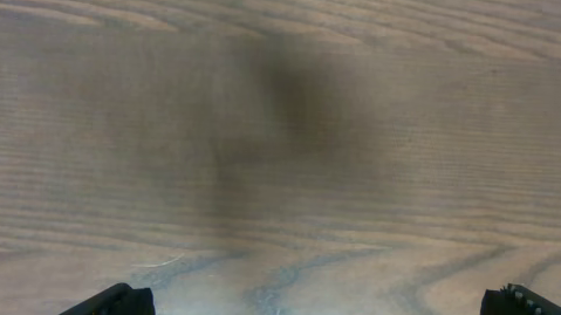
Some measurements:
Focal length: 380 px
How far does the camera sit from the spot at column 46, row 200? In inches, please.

11.3

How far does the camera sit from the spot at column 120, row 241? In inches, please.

11.1

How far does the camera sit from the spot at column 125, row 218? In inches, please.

11.3

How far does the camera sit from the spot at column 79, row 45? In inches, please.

12.7

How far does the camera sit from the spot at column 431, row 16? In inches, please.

13.9

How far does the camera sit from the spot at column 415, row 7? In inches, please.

13.9

